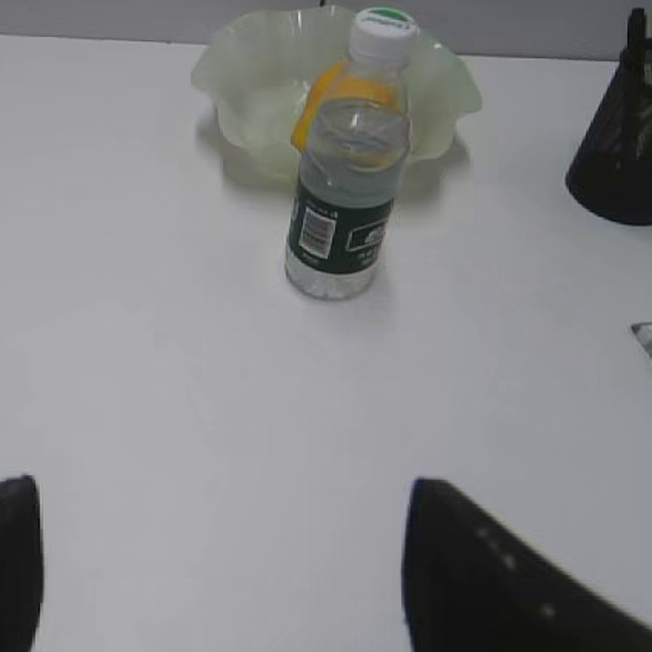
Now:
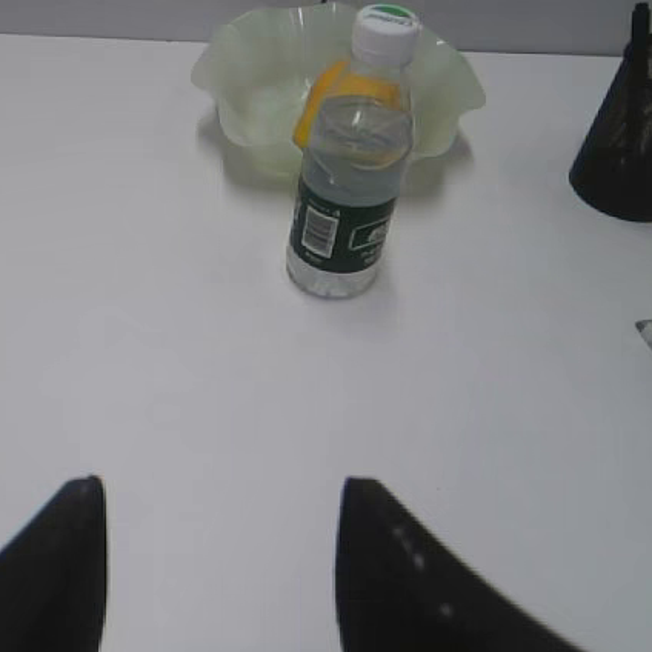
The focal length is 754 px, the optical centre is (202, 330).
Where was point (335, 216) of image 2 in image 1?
[333, 217]
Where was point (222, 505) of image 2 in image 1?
[219, 503]
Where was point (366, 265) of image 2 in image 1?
[364, 266]
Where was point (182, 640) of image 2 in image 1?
[178, 637]
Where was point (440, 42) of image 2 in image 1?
[437, 45]
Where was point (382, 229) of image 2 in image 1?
[379, 231]
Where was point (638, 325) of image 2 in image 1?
[634, 327]
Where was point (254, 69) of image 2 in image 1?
[253, 71]
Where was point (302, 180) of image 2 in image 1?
[300, 182]
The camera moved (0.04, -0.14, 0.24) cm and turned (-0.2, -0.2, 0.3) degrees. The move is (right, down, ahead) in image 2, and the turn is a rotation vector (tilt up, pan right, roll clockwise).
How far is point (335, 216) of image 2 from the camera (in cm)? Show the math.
In image 1: (333, 217)
Lens distortion: small
With the camera's turn undone = (333, 217) rotated by (0.2, 0.2, -0.3) degrees = (335, 214)
Parallax in y = 214 - 216 = -2 px, too small to triangulate
Depth by eye ≈ 43.0 cm
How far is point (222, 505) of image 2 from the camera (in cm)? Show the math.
In image 1: (219, 503)
Lens distortion: small
With the camera's turn undone = (219, 503) rotated by (0.2, 0.2, -0.3) degrees = (223, 500)
Parallax in y = 500 - 505 = -5 px, too small to triangulate
Depth by eye ≈ 38.1 cm
